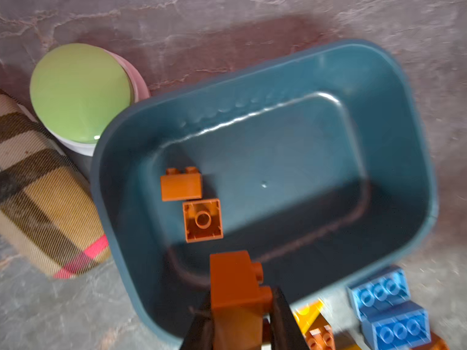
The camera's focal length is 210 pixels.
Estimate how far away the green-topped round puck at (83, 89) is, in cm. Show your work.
Real size ≈ 7.5 cm
Opposite edges: (46, 128), (117, 55)
Size in pixels = √((117 − 46)² + (128 − 55)²) = 102 px
Depth = focal length × real size ÷ size in pixels = 210 × 7.5 ÷ 102 = 15.4 cm
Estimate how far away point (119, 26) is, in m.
0.192
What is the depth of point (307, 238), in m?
0.215
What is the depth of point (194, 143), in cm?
19.8
